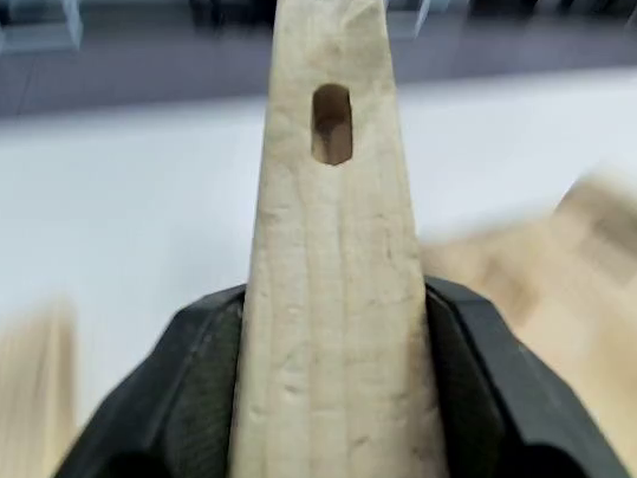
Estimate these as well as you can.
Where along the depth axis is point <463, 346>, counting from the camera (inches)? 2.4 inches
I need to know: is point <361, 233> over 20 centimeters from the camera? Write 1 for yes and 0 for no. 0
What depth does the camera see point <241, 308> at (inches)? 3.1 inches
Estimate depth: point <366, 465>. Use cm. 6.2 centimeters
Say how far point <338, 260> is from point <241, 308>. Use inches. 1.0 inches
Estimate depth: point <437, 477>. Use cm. 6.1 centimeters
